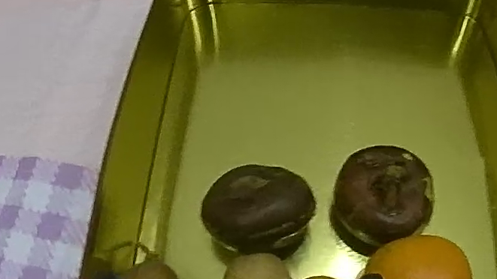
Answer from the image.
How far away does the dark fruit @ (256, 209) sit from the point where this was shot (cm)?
16.1cm
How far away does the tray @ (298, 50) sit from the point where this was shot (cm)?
23.5cm
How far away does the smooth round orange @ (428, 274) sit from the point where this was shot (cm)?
14.3cm
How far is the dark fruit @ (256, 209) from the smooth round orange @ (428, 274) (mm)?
64mm
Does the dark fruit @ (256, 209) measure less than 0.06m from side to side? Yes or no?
yes
